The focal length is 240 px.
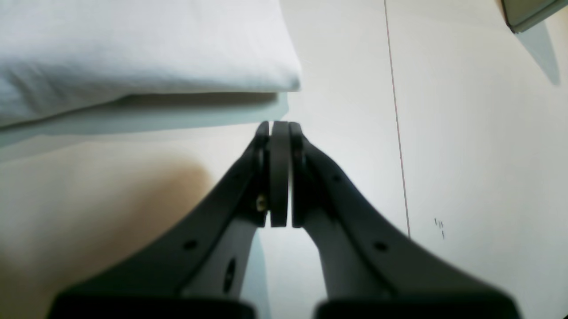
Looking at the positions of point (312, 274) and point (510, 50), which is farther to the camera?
point (510, 50)

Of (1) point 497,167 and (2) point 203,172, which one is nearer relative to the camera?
(2) point 203,172

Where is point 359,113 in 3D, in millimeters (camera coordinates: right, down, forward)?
(66, -41, 214)

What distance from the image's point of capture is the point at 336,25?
0.751 feet

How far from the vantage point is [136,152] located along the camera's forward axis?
15.0cm

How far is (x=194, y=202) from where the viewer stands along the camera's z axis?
0.153 m

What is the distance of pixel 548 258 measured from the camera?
254 millimetres

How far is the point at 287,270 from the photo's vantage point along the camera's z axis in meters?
0.163

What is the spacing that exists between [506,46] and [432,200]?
0.907ft

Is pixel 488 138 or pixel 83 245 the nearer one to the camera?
pixel 83 245

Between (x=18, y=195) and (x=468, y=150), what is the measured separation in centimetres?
35.5

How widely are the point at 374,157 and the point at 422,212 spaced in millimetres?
65

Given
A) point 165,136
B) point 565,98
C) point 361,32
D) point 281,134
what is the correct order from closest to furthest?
1. point 281,134
2. point 165,136
3. point 361,32
4. point 565,98

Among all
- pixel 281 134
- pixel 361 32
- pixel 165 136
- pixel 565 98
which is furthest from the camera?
pixel 565 98

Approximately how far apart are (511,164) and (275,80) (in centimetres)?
28.5

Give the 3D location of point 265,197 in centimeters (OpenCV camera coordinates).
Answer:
(-0.8, 1.5, 9.4)

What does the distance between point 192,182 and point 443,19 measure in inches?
13.28

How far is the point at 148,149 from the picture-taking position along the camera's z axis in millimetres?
153

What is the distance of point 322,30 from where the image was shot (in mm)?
223

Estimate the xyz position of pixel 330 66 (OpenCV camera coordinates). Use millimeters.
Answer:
(41, -83, 215)

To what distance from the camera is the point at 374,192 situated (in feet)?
0.657

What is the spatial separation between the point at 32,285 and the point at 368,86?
0.265 meters

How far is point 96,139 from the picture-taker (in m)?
0.144
